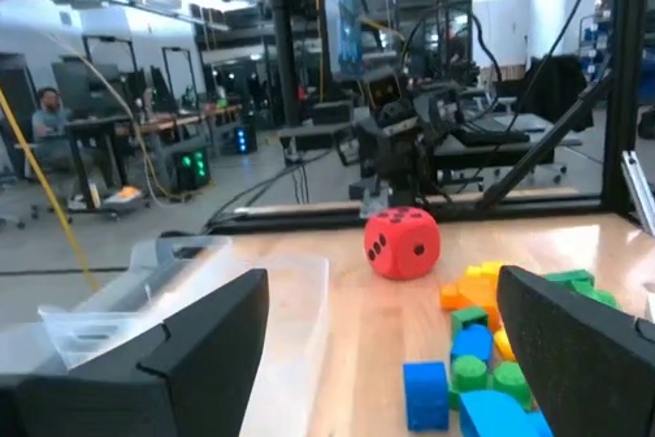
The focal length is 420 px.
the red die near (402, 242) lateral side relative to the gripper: Right
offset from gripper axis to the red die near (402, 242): Right 67 millimetres, down 173 millimetres
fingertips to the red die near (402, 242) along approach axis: 402 millimetres
